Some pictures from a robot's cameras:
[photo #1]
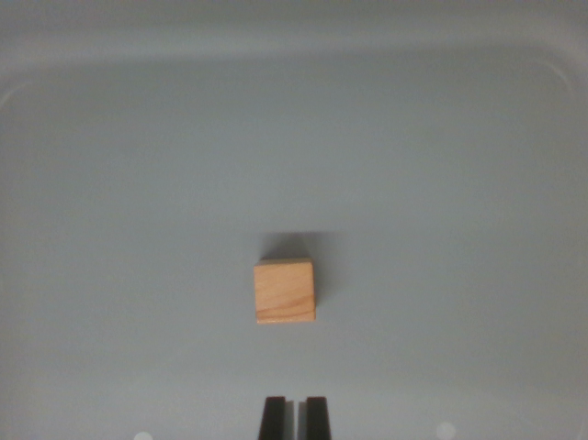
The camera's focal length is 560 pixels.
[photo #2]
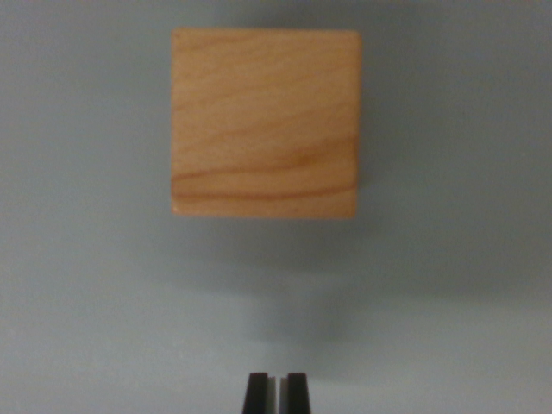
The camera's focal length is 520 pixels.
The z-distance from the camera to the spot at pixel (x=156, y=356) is 0.171m.
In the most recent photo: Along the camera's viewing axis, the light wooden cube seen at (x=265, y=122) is 0.122m out.
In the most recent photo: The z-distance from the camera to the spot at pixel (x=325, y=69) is 0.121m.
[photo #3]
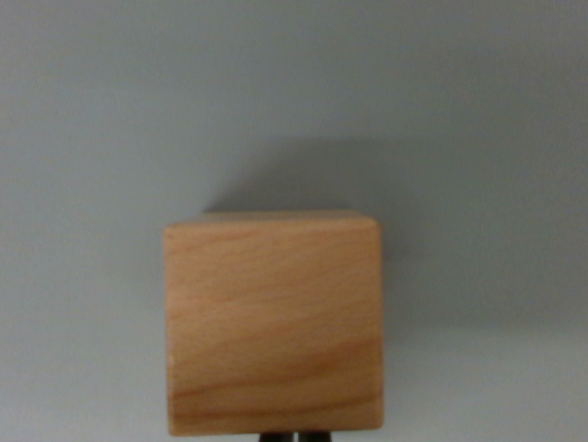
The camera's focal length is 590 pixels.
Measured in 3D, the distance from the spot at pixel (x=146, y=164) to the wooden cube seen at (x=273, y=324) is 0.067m.
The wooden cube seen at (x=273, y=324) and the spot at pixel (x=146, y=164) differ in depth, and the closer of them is the wooden cube seen at (x=273, y=324).
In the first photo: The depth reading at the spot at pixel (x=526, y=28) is 0.442m.
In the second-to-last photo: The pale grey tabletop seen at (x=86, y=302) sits 0.169m from the camera.
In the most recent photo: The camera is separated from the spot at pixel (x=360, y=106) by 0.157m.
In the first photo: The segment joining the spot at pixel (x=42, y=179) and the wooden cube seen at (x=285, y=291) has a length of 0.220m.
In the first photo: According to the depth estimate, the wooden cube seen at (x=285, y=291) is 0.413m from the camera.
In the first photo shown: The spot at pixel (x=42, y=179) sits 0.458m from the camera.
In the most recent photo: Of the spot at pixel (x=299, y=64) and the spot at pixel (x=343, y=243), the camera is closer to the spot at pixel (x=343, y=243).
